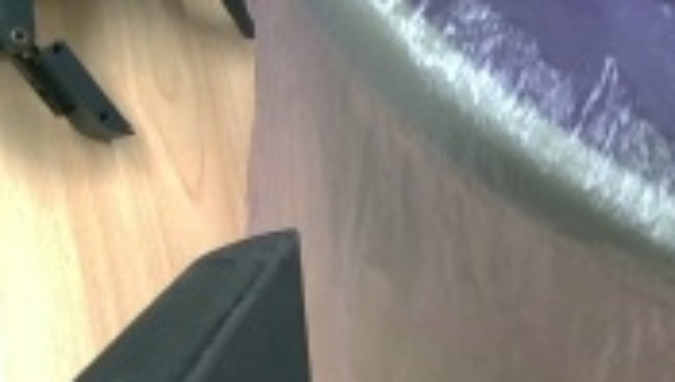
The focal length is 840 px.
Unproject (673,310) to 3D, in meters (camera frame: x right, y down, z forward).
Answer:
(0.043, 0.016, 0.102)

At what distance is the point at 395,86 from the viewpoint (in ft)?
0.365

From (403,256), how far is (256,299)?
0.187ft

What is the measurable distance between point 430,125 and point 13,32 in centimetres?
23.6

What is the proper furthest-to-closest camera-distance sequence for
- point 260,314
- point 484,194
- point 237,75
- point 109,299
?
point 237,75
point 109,299
point 484,194
point 260,314

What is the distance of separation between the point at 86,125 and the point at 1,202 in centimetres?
3.8

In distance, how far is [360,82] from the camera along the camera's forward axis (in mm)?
117

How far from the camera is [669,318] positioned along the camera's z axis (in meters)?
0.106

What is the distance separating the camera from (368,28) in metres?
0.113

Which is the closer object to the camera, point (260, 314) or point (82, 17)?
point (260, 314)

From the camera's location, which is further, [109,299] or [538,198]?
[109,299]

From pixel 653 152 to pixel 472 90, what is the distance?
25mm

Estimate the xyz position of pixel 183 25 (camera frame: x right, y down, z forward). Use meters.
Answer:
(-0.062, -0.070, 0.378)

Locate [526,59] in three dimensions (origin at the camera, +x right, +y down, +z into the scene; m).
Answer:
(0.025, -0.017, 0.108)

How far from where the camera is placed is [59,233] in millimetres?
316

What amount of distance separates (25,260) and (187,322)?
0.802 feet

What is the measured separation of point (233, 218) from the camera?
0.323 meters

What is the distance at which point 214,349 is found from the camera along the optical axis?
7.7 cm

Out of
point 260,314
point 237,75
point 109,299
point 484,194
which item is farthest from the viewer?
point 237,75

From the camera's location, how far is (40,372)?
0.287 meters

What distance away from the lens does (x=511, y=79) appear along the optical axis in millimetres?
107

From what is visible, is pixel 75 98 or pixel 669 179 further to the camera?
pixel 75 98

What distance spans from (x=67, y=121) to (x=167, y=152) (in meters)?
0.039
